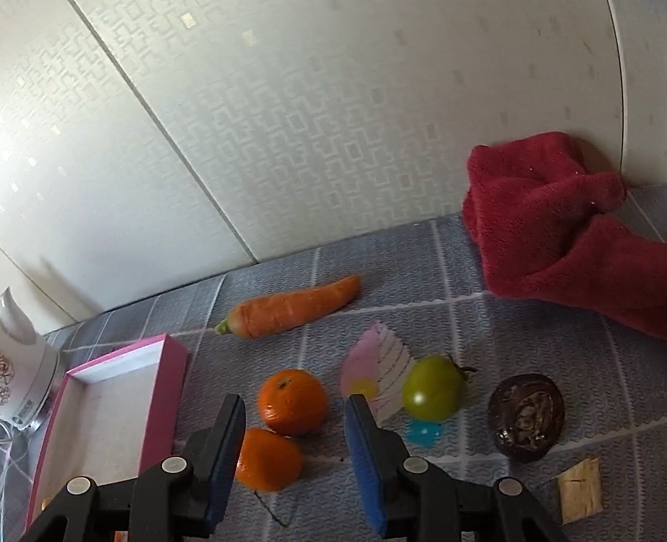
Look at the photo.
Using depth, how far is the spot at pixel 162,372 from the spot at pixel 57,442 (cm)? Reply in plain English.
Roughly 19cm.
Estimate the camera's range to the spot at pixel 188,273. Measure in cm. Reply in plain English.
I'd say 35cm.
Camera-to-spot at pixel 135,99 range (cm)? Reply in plain English.
The depth is 21cm.
In terms of depth, which comes first from the camera: the spot at pixel 333,465 or the spot at pixel 305,69? Reply in plain English.
It looks like the spot at pixel 333,465 is nearer.
depth from camera for the spot at pixel 162,372
Measure in cm. Reply in plain English.
I'd say 22cm.
Work out how far the spot at pixel 57,442 is from the camera's viewpoint. Measure in cm. Reply in plain English.
Around 22cm.
Tell me the distance from the viewpoint to the spot at pixel 176,170. Measure in cm. Reply in plain English.
The spot at pixel 176,170 sits about 26cm away.
